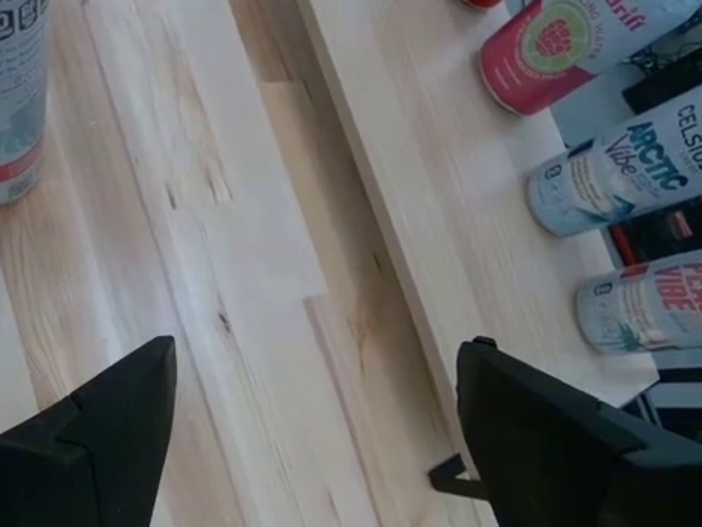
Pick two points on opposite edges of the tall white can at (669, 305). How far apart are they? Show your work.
True size ≈ 5.4 cm
Endpoints: (665, 258), (673, 347)
Apparent size = sqrt((673 - 665)^2 + (347 - 258)^2) = 89 px
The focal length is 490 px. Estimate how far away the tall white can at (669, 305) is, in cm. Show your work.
Distance = focal length * true size / apparent size = 490 * 5.4 / 89 = 29.7 cm
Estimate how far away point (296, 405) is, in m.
0.284
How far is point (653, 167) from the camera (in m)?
0.272
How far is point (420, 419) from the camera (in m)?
0.317
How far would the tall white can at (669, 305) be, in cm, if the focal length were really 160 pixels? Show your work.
Distance = focal length * true size / apparent size = 160 * 5.4 / 89 = 9.7 cm
